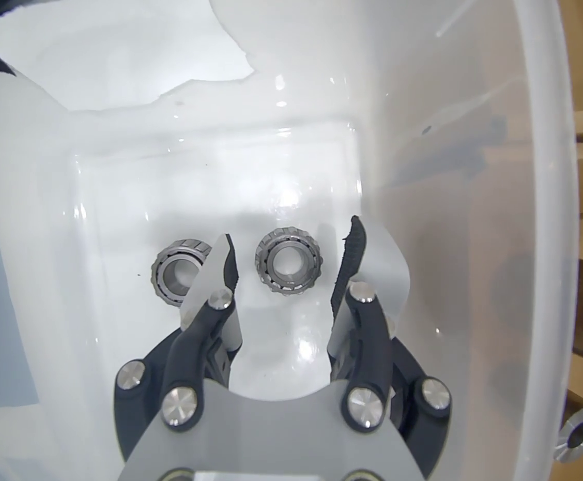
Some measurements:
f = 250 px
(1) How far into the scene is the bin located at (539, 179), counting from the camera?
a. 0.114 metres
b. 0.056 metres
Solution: b. 0.056 metres
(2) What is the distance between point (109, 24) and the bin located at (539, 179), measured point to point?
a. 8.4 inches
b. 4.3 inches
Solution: a. 8.4 inches
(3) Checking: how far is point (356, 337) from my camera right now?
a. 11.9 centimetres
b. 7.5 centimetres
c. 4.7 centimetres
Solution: b. 7.5 centimetres
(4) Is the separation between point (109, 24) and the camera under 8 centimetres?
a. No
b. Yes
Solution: a. No
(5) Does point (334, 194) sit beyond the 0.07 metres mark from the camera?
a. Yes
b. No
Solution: a. Yes
